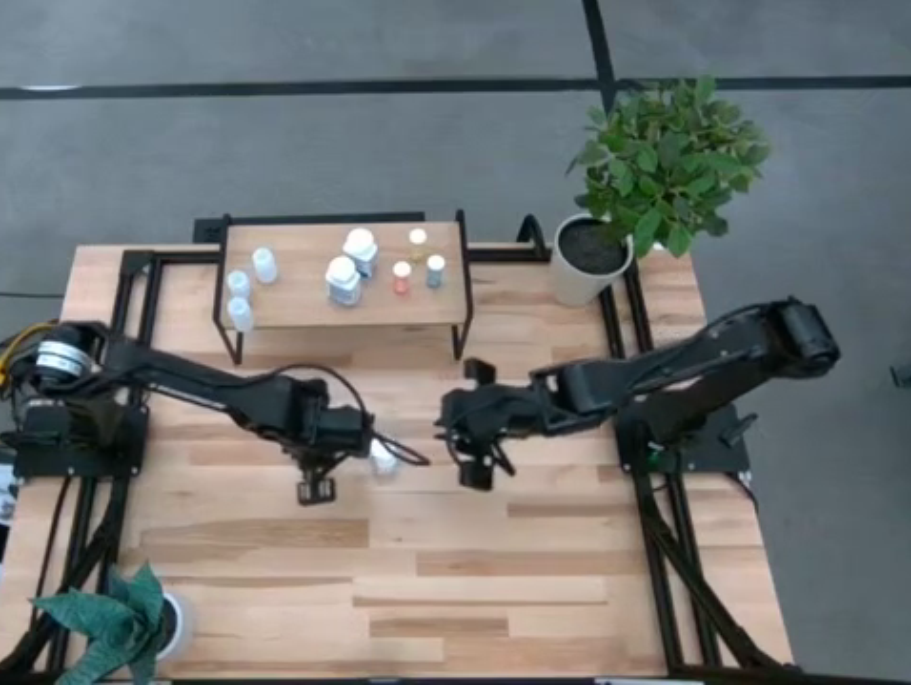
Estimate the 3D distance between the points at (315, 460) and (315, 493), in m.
0.05
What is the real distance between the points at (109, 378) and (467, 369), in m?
0.47
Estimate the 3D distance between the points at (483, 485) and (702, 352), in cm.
31.3
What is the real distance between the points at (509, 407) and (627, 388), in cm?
13.6
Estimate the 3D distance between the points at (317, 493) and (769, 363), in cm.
58.4
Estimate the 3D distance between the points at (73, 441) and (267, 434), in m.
0.38
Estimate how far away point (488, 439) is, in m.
0.82
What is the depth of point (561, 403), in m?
0.72
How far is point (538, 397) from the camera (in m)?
0.72
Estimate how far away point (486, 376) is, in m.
0.86
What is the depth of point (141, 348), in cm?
67.4
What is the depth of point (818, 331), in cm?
67.2
